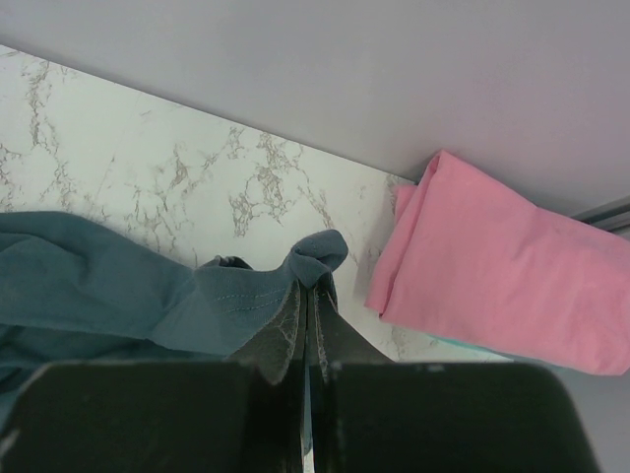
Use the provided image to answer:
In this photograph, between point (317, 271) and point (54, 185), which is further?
point (54, 185)

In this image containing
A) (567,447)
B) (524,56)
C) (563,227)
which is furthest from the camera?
(563,227)

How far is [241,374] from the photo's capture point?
0.04m

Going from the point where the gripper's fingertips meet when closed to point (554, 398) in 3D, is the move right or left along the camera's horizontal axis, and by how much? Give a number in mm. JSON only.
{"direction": "right", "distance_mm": 22}

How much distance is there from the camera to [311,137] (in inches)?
18.33

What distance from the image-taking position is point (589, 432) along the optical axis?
430mm

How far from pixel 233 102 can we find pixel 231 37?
93mm

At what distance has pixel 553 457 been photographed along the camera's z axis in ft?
0.10

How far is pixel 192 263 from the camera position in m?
0.41

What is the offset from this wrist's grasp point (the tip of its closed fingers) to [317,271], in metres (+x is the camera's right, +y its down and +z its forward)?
(0.003, -0.009, -0.011)

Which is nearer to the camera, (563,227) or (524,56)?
(524,56)

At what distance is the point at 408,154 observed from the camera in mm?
456

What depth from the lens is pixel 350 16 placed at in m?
0.30

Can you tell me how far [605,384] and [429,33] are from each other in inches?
16.67

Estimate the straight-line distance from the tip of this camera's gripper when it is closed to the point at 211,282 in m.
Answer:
0.05

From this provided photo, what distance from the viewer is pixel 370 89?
0.37 meters

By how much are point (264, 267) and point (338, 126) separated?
17.9 centimetres

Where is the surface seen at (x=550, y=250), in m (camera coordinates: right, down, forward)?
(0.247, 0.014, 0.397)

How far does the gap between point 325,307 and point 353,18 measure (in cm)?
27.1

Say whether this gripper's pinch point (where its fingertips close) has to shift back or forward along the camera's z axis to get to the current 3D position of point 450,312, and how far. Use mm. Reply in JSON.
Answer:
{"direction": "forward", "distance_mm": 236}

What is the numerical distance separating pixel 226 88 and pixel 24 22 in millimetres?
208

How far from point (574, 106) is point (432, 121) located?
122mm

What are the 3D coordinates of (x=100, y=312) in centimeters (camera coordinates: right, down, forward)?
(-18.9, 6.7, 34.1)

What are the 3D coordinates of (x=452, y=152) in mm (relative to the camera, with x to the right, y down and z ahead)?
(157, -96, 433)

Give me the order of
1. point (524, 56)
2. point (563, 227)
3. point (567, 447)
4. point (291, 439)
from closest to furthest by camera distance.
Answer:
point (567, 447)
point (291, 439)
point (524, 56)
point (563, 227)

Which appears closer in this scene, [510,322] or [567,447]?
[567,447]

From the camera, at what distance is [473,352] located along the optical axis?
463mm
